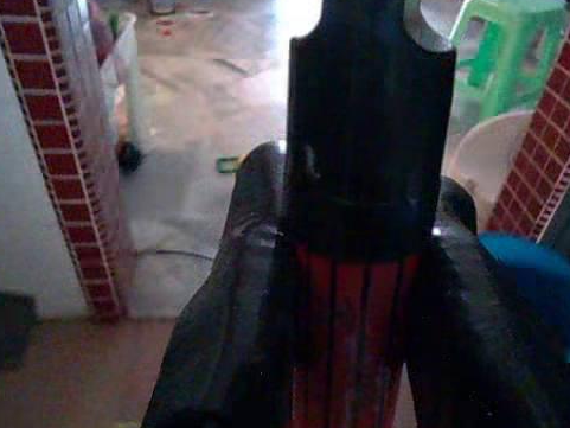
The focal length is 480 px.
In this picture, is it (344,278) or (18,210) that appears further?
(18,210)

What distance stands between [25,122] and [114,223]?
281mm

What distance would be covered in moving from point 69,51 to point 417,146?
76.3 cm

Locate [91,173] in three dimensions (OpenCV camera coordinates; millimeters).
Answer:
(-317, -67, 813)

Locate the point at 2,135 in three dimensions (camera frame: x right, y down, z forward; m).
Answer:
(-0.428, -0.120, 0.756)

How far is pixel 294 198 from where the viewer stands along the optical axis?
7.1 cm

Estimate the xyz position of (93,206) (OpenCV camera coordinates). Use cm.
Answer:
(-32.6, -1.3, 84.6)

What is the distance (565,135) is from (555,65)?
0.491 feet

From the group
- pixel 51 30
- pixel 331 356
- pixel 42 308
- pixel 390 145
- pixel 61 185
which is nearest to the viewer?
pixel 390 145

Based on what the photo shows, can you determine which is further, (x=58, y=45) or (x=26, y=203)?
(x=26, y=203)

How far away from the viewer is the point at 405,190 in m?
0.062

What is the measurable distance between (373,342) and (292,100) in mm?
40

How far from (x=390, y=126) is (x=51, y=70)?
72.5 cm

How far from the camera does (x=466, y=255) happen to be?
0.228 feet

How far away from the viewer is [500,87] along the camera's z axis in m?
1.564

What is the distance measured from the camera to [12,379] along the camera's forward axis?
3.108ft

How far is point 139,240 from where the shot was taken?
122.3 cm

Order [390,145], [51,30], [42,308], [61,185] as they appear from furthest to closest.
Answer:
[42,308], [61,185], [51,30], [390,145]

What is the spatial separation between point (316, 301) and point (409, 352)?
18mm

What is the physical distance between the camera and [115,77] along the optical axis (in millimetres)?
1080

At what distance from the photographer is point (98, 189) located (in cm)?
85.8

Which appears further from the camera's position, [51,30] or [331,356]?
[51,30]

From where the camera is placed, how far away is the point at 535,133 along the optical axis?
1018 mm
